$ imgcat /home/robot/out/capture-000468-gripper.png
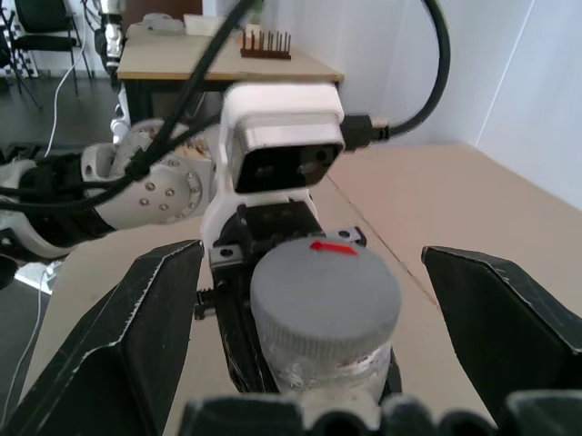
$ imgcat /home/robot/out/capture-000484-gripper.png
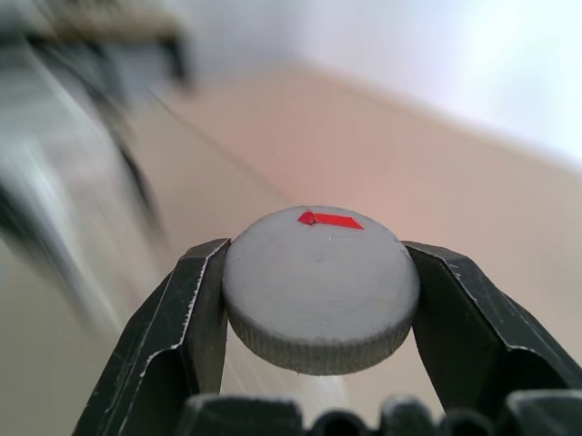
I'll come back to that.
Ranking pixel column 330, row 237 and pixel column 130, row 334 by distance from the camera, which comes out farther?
pixel column 330, row 237

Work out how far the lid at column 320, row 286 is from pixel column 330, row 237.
approx. 1.9 centimeters

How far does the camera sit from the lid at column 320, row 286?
approx. 8.1 centimeters

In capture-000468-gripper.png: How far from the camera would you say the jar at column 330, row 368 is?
approx. 9.8 centimeters

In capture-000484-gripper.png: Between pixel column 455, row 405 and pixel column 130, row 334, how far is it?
approx. 6.4 centimeters

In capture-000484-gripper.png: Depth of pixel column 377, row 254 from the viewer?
approx. 9.0 centimeters

